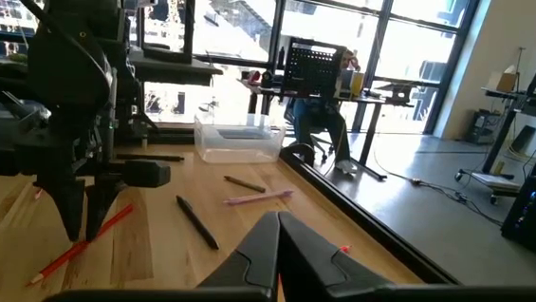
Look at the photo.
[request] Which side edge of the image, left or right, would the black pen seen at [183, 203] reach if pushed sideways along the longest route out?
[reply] right
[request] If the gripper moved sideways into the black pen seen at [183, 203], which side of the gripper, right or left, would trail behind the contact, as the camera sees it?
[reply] right
